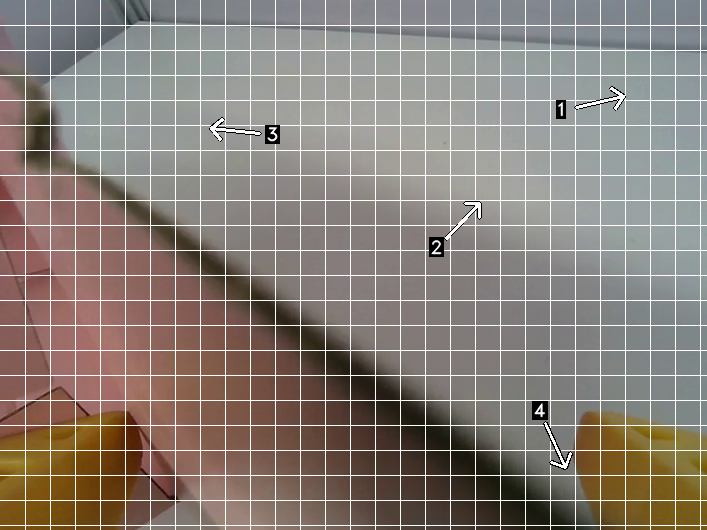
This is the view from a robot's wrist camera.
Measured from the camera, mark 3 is 46 cm away.
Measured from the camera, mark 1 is 36 cm away.
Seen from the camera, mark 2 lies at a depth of 32 cm.
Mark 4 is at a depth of 21 cm.
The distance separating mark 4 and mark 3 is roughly 43 cm.
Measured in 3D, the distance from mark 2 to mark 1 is 17 cm.
